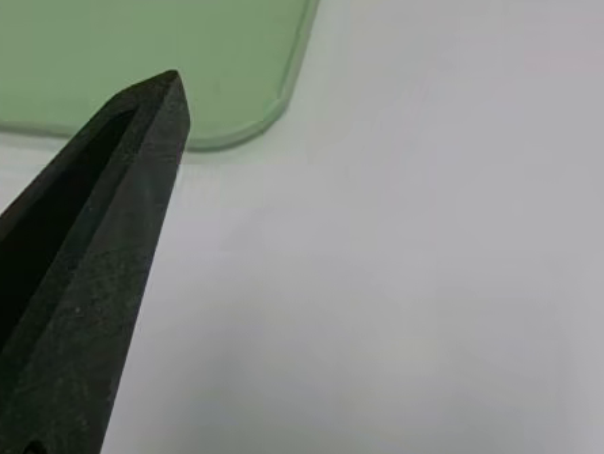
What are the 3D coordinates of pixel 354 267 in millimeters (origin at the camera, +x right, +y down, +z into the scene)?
(20, 14, 326)

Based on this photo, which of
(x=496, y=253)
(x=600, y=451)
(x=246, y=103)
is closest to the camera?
(x=600, y=451)

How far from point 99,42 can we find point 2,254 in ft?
1.054

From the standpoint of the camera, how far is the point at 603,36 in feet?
1.185

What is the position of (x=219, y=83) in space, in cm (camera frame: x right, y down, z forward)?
(-3.3, -6.0, 37.5)

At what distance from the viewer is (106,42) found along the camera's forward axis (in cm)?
39.5

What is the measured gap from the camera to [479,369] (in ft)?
0.984

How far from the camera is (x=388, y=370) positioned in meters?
0.305

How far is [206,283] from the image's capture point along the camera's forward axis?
332 millimetres

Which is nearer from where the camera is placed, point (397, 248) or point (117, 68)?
point (397, 248)

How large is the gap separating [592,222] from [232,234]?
13.5 centimetres

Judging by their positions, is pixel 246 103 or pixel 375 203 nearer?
pixel 375 203

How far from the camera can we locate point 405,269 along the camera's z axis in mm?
322

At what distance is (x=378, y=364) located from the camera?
30.6 centimetres

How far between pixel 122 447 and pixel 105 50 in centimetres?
17.2

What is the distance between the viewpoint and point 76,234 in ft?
0.305

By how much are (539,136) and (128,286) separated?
0.265 m

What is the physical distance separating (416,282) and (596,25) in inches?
5.70

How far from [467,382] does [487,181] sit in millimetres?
80

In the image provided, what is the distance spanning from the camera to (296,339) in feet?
1.038

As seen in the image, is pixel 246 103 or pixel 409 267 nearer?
pixel 409 267

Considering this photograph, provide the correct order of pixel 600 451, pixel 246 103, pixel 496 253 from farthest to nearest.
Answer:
pixel 246 103
pixel 496 253
pixel 600 451

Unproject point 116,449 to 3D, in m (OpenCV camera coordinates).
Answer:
(-0.058, 0.071, 0.308)
